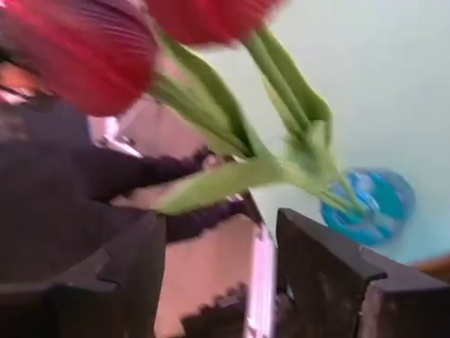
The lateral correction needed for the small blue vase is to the right.
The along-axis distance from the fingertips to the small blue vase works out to 0.143 meters.
